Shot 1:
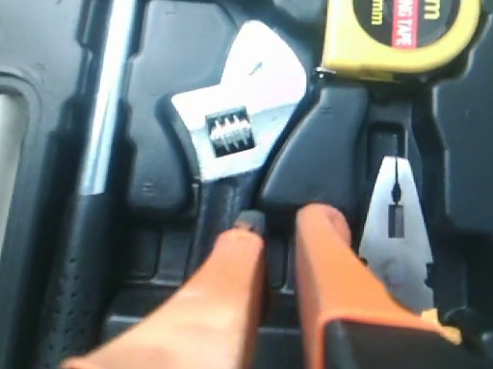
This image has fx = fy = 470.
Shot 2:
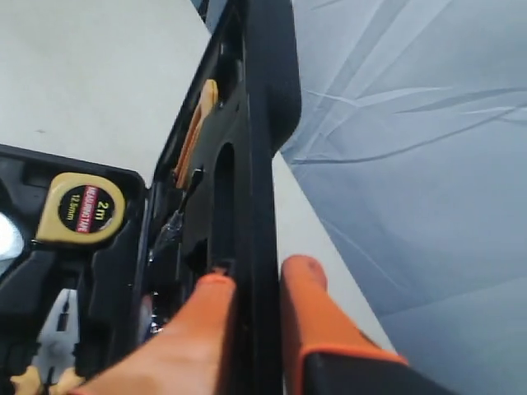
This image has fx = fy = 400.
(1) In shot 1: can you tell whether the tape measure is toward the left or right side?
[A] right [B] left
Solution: [A] right
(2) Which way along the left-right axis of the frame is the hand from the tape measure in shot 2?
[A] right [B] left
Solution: [A] right
